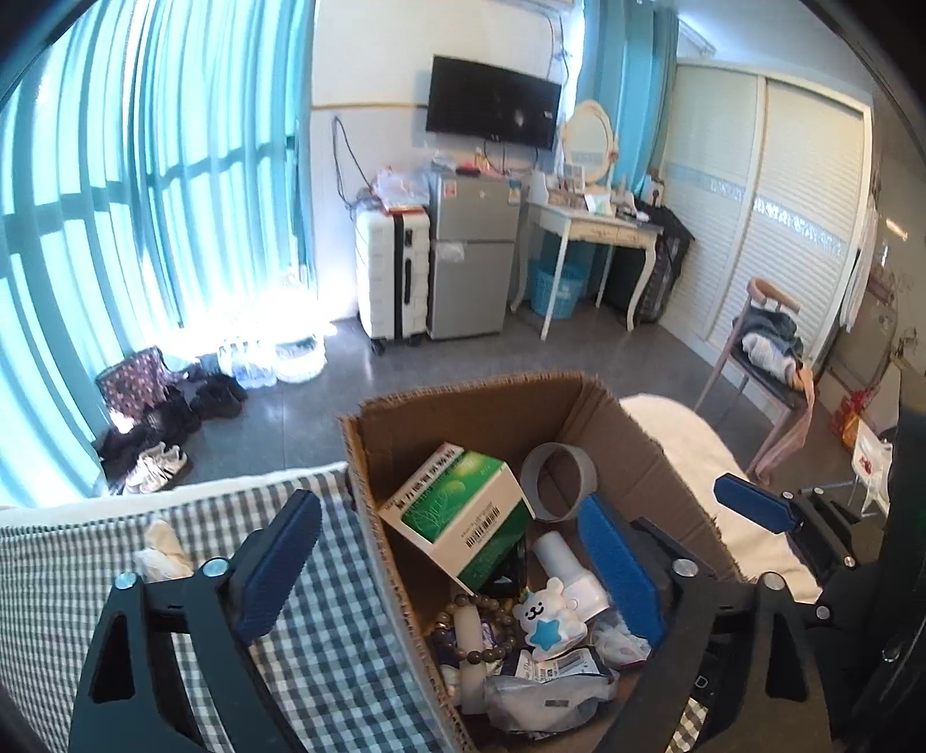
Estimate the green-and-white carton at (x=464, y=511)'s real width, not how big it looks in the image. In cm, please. 10.3 cm
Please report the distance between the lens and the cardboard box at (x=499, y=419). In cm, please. 32.6 cm
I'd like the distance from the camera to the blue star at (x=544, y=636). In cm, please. 23.1 cm
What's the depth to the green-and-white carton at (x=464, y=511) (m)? 0.246 m
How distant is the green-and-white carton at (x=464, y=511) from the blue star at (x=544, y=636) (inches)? 5.0 in
